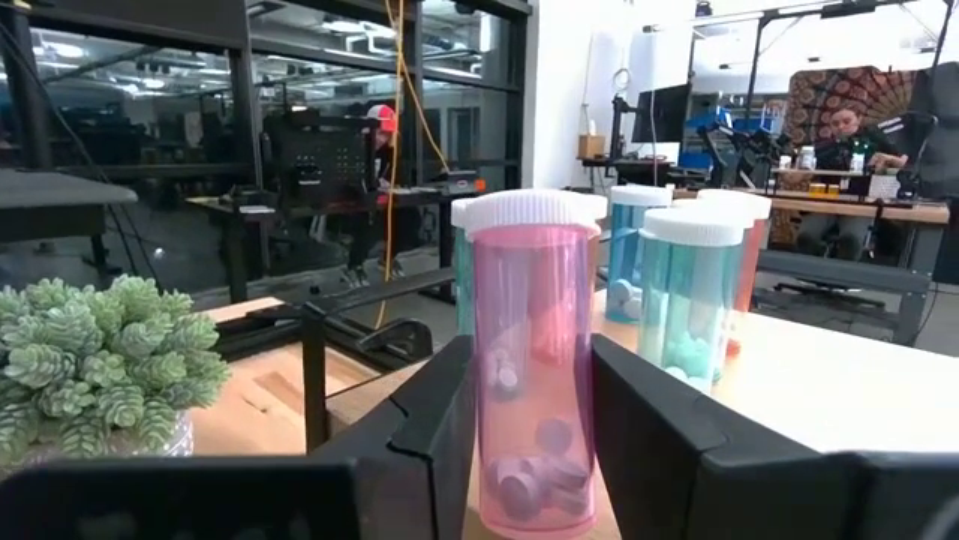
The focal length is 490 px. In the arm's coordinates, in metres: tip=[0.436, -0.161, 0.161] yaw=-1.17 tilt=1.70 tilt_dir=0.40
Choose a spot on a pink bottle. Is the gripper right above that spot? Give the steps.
Pink bottle: at (531, 398)
Where the gripper would land: (531, 500)
Gap right in the picture: about -0.003 m
Gap up in the picture: about -0.019 m (as if seen from straight overhead; perspective puts the point's pixel above the landing spot)
Picture right, in the arm's axes = (cos(yaw), sin(yaw)) = (cos(-1.17), sin(-1.17)) = (0.390, -0.921)
Picture up, in the arm's axes = (-sin(yaw), cos(yaw)) = (0.921, 0.390)
Move = gap right * picture right + gap up * picture up = -0.003 * (0.390, -0.921) + (-0.019) * (0.921, 0.390) = (-0.019, -0.005) m
New position = tip + move = (0.436, -0.161) + (-0.019, -0.005) = (0.417, -0.166) m
Distance to move = sqrt((-0.019)^2 + (-0.005)^2) = 0.01965 m
Lined up (within 0.02 m)? 0.01965 < 0.02, so yes
